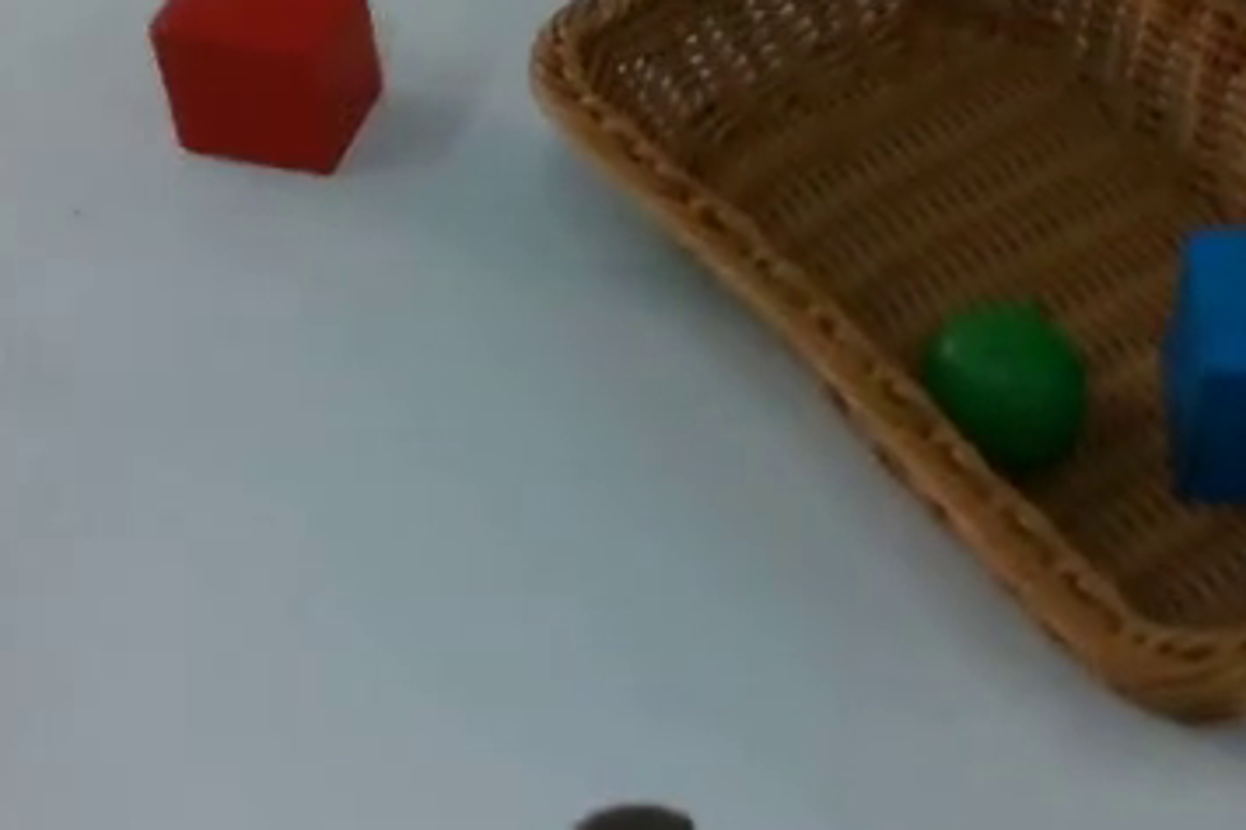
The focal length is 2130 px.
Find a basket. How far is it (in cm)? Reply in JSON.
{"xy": [936, 85], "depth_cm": 66.3}
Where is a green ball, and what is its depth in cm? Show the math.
Pixel: (1006, 376)
Endpoints: (953, 317), (1072, 445)
Size in the image = sqrt((1072 - 953)^2 + (445 - 317)^2) = 175 px
Physical size ≈ 4.4 cm
Depth = focal length * physical size / size in the image = 2130 * 4.4 / 175 = 53.6 cm
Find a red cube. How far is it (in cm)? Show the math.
Pixel: (260, 36)
Endpoints: (150, 36), (378, 74)
Size in the image = sqrt((378 - 150)^2 + (74 - 36)^2) = 231 px
Physical size ≈ 7.0 cm
Depth = focal length * physical size / size in the image = 2130 * 7.0 / 231 = 64.5 cm
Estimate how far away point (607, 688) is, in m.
0.52
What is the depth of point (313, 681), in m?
0.53
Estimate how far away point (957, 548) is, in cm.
55.4
